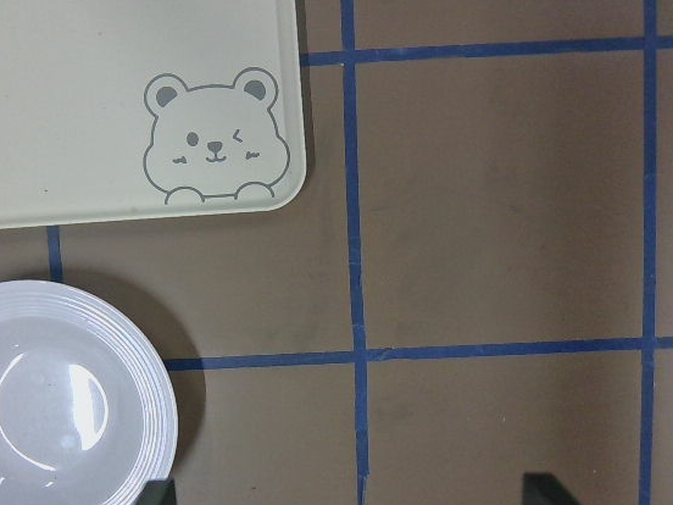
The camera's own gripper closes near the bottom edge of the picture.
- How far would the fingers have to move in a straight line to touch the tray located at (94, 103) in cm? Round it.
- 39 cm
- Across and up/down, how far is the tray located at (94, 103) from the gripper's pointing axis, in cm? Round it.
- 18 cm to the left, then 17 cm up
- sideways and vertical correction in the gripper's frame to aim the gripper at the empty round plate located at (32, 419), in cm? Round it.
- 24 cm to the left, then 9 cm down
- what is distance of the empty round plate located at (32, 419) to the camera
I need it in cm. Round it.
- 47 cm
